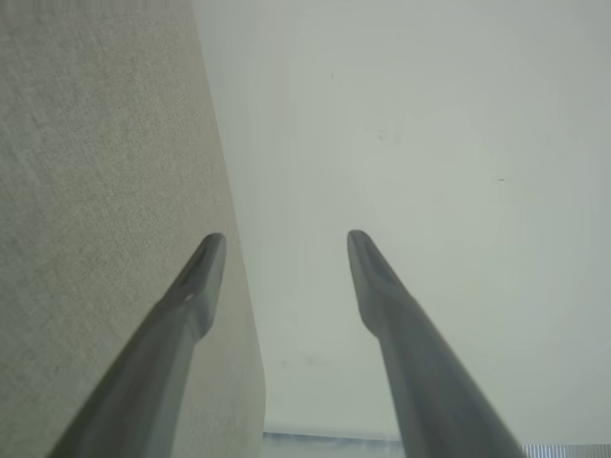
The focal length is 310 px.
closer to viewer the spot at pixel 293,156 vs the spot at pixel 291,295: The spot at pixel 293,156.
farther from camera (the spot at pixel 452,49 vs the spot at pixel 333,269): The spot at pixel 333,269.
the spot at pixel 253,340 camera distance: 529 millimetres.
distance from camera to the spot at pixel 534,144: 584 millimetres.
